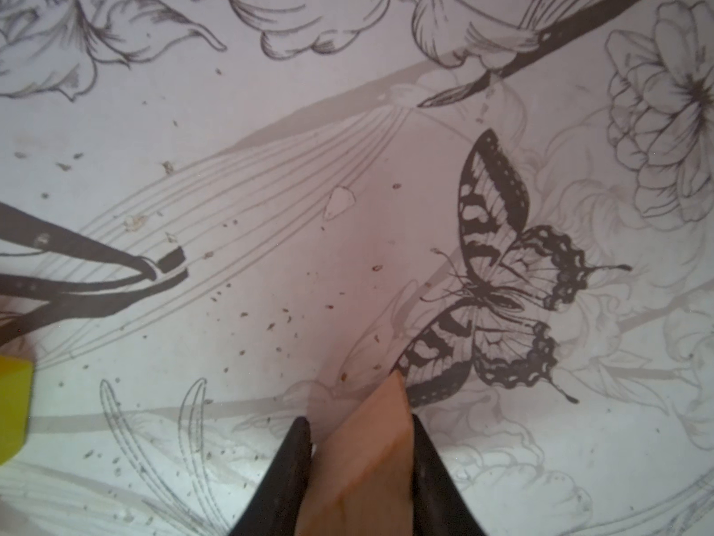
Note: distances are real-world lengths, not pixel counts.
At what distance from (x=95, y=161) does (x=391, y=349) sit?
0.107 metres

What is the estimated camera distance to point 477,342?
102 mm

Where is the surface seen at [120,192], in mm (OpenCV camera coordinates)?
(-73, -22, 92)

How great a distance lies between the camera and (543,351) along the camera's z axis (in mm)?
103

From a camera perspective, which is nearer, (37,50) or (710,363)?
(37,50)

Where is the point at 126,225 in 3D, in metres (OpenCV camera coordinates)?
(-0.072, -0.012, 0.093)

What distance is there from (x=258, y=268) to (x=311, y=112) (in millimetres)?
48

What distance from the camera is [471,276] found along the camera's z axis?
3.92 inches

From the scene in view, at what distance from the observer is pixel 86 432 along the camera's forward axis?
0.098m

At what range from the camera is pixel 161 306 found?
9.6cm

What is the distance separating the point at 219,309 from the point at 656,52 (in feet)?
0.522

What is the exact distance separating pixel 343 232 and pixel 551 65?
82mm

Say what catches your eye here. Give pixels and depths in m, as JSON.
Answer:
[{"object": "plain tan wooden triangular wedge", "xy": [365, 463], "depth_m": 0.075}]

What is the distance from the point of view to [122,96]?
0.292 ft

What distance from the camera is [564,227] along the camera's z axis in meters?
0.100

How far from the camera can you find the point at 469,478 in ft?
0.349
